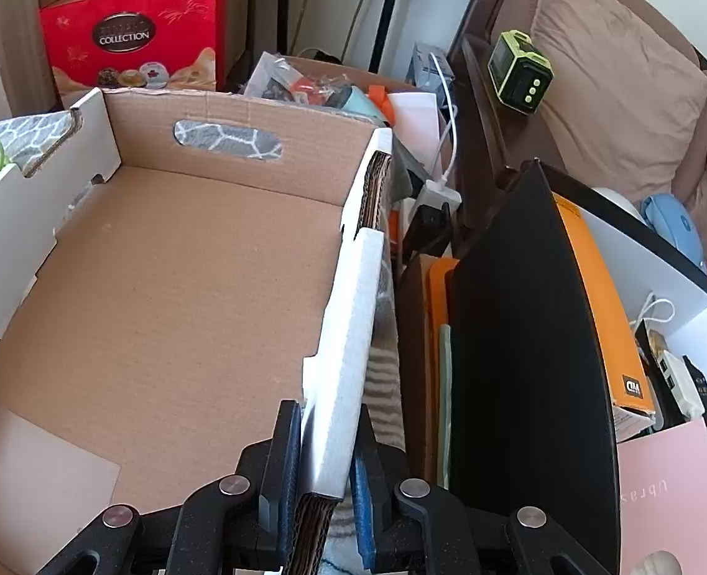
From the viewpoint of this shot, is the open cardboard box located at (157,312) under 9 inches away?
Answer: yep
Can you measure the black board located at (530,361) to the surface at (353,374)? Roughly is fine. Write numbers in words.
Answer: four inches
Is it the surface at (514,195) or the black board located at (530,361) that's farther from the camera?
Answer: the surface at (514,195)
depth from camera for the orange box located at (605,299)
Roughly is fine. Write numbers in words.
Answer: six inches
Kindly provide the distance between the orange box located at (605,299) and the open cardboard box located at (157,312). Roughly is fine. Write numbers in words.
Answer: eight inches
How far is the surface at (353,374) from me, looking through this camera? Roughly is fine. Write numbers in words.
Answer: four inches
